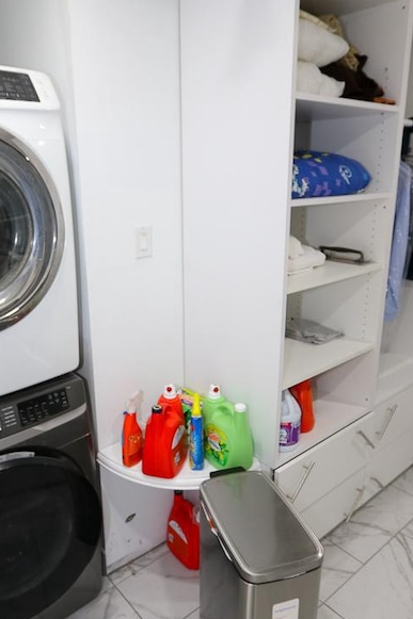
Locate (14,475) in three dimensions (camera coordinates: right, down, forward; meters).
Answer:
(-0.58, 0.49, 1.35)

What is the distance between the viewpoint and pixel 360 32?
174cm

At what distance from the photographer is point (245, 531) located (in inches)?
51.2

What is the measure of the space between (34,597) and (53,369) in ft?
2.46

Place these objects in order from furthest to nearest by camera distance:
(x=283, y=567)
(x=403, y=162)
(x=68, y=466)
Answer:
(x=403, y=162) > (x=68, y=466) > (x=283, y=567)

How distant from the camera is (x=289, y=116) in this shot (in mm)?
1296

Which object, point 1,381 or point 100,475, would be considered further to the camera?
point 100,475

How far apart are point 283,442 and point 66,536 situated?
81 cm

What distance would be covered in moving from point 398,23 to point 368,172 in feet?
1.70

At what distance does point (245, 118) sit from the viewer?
1.42 meters

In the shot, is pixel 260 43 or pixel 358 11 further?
pixel 358 11

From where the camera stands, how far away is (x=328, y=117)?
1.85 metres

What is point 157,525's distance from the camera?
2000 millimetres

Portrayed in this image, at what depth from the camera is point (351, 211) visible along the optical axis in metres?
1.91

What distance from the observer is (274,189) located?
4.57 feet

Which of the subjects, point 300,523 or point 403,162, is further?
point 403,162

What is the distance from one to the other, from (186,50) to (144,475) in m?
1.47

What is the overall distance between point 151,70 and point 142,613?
6.41 feet

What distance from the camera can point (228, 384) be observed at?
68.2 inches

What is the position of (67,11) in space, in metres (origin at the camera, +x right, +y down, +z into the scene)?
(-0.41, -0.89, 1.29)

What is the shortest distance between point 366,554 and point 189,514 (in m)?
0.77

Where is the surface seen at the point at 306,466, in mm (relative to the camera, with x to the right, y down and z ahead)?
(361, 571, 1735)

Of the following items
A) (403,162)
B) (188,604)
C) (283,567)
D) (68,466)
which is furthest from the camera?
(403,162)
